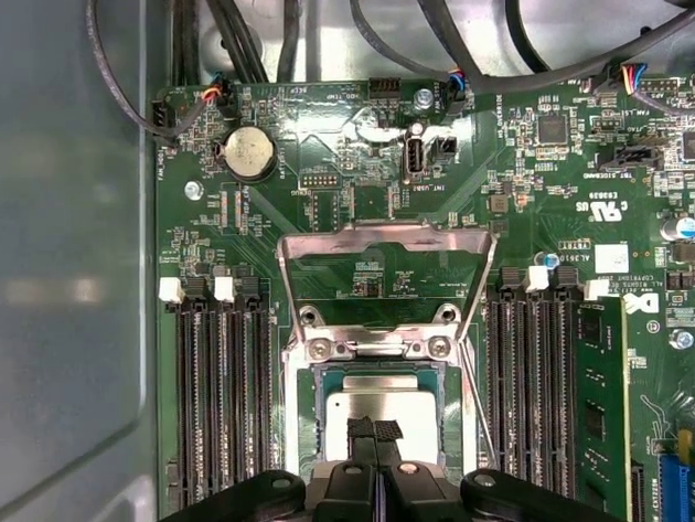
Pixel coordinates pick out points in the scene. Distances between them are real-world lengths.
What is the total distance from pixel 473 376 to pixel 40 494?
0.145 m

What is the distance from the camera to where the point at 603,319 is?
15.0cm

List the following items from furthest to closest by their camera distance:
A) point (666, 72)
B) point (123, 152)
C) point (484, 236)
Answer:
point (666, 72)
point (123, 152)
point (484, 236)

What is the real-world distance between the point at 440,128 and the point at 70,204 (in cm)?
13.6

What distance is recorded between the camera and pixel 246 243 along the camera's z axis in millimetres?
178

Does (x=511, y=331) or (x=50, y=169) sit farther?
(x=511, y=331)

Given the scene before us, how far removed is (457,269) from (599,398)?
2.67 inches

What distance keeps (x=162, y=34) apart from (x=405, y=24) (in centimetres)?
10.7

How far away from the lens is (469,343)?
0.567ft

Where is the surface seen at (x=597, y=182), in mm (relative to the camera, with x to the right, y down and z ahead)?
(101, -32, 176)

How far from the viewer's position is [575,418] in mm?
166

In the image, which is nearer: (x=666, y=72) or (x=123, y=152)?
(x=123, y=152)

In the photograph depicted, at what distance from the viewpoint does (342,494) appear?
94 mm

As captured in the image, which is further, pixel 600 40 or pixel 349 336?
pixel 600 40

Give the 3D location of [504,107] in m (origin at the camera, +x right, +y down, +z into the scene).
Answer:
(0.064, -0.062, 0.178)

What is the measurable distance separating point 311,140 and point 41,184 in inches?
3.78

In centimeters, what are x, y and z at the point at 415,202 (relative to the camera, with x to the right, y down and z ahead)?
(2.7, -2.4, 17.7)

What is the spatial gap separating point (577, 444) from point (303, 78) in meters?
0.189

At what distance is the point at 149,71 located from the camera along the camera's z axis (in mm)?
178

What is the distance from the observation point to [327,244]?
124 millimetres

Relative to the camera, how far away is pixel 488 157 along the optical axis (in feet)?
0.581

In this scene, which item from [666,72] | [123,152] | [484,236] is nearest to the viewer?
[484,236]

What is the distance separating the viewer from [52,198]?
0.403 ft
